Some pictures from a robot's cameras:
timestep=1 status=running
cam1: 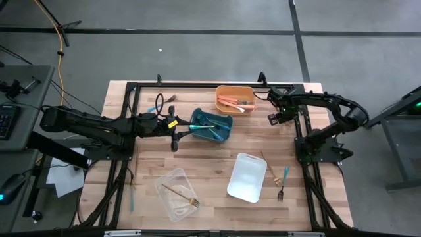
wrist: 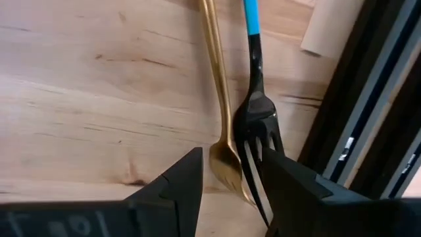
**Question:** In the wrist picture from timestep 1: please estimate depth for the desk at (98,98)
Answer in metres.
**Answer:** Roughly 0.090m from the viewpoint.

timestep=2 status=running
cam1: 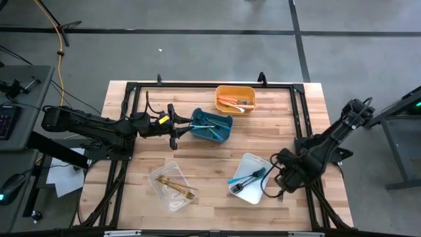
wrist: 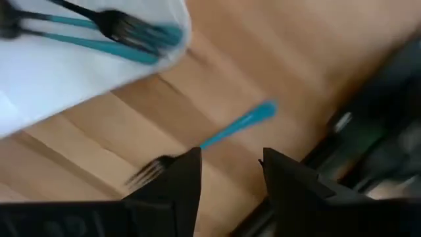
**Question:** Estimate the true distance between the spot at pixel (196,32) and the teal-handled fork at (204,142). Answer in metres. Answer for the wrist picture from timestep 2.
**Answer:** Looks like 0.115m.

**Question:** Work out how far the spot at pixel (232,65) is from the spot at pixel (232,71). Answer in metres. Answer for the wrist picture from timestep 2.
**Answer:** They're about 0.007m apart.

